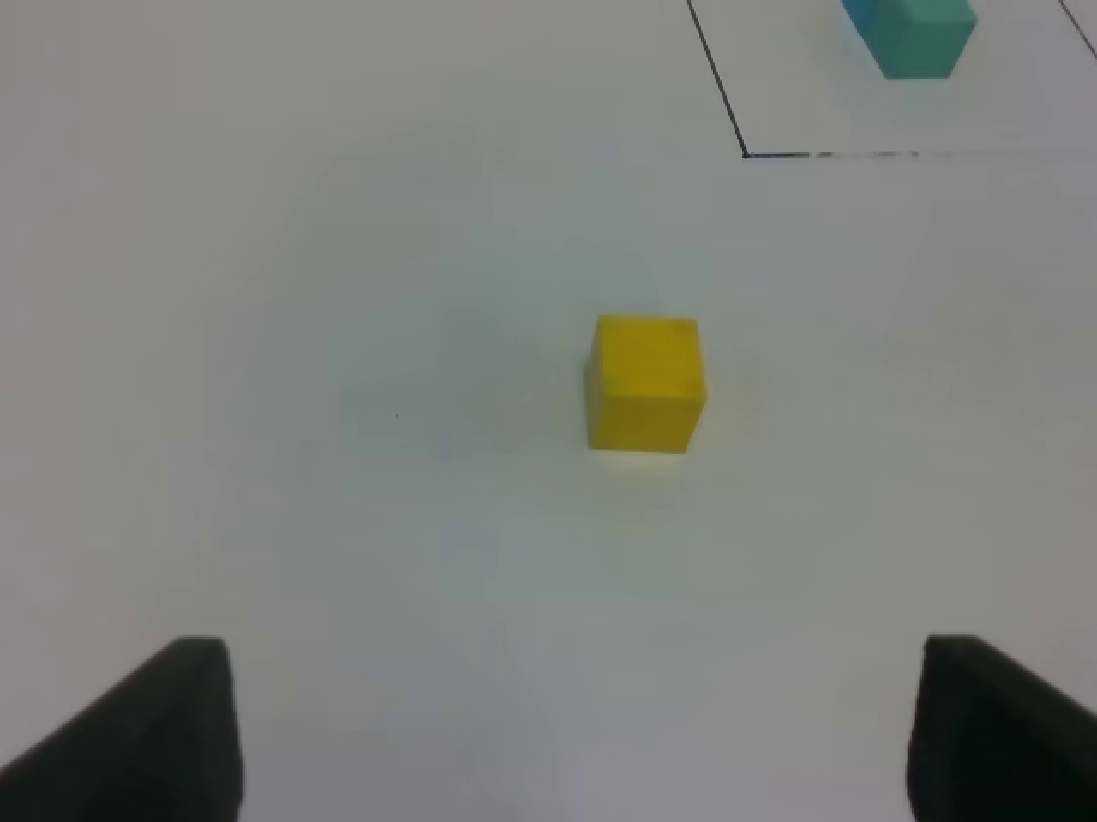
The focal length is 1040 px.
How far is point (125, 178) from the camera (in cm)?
49.3
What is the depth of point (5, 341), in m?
0.43
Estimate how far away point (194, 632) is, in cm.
35.8
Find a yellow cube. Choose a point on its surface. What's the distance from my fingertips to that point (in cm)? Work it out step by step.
Where the fingertips would meet: at (586, 670), depth ≈ 12.4 cm
Yellow cube: at (647, 382), depth ≈ 38.7 cm
Forward = object depth − fingertip depth = 38.7 − 12.4 = 26.3 cm
Right of the fingertips ≈ 3.0 cm
Down from the fingertips ≈ -4.3 cm
Distance = √(forward² + right² + down²) = √(26.3² + 3.0² + (-4.3)²) = 26.8 cm
